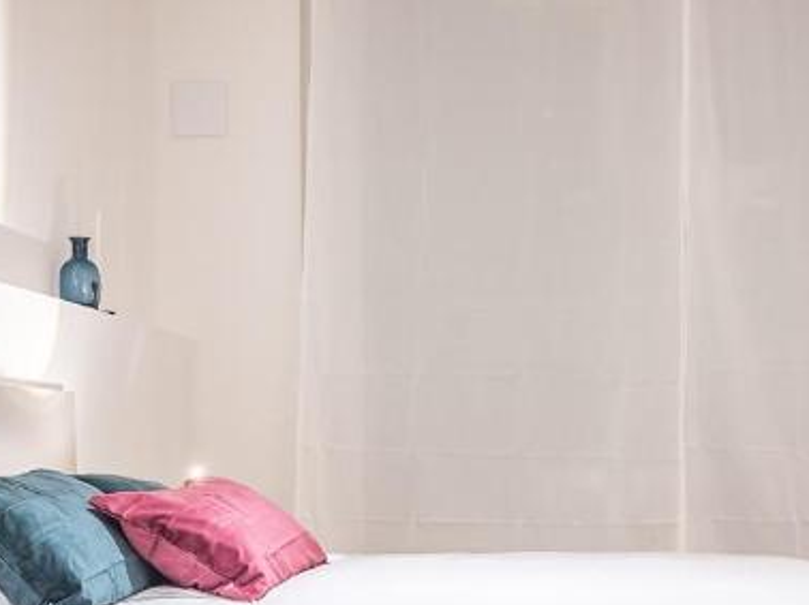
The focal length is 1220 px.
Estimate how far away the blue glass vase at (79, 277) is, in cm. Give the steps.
Edge pixels: (85, 236), (79, 306)
True size ≈ 21.2 cm
Size in the image = √((85 - 79)² + (306 - 236)²) = 70 px
Distance from the camera = focal length × true size / size in the image = 1220 × 21.2 / 70 = 369.5 cm
